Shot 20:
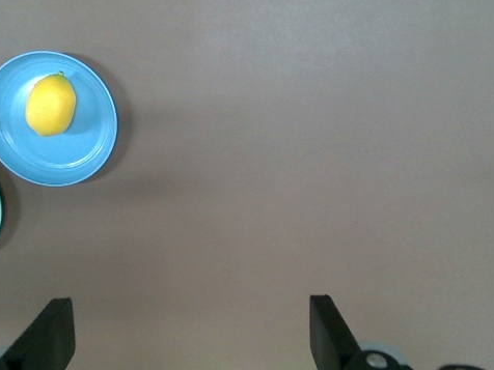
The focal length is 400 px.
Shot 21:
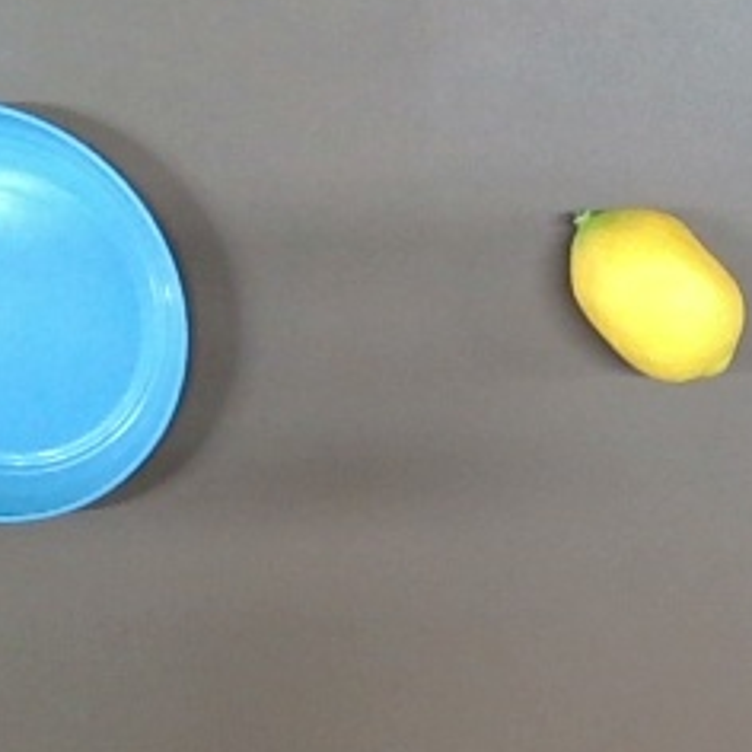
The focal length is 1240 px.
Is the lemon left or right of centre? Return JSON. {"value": "right"}
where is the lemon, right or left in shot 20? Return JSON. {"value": "left"}
